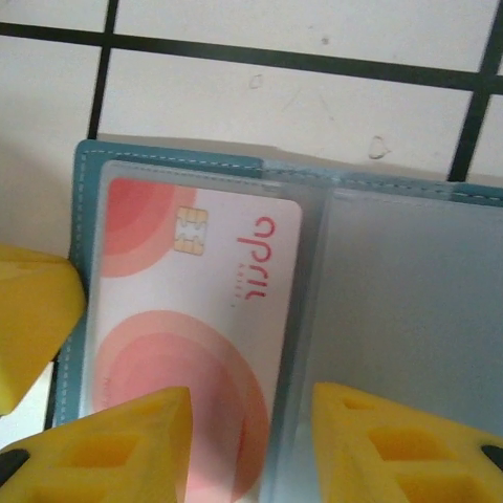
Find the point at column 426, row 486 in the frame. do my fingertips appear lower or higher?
Higher
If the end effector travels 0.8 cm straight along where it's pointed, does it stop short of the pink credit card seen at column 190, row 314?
Yes
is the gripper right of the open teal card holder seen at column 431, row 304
No
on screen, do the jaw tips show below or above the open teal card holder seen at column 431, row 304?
Below
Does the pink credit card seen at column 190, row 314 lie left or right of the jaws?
Left
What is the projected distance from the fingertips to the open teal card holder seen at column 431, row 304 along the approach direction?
7 mm
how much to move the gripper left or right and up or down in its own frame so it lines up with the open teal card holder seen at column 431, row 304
39 mm right and 24 mm up
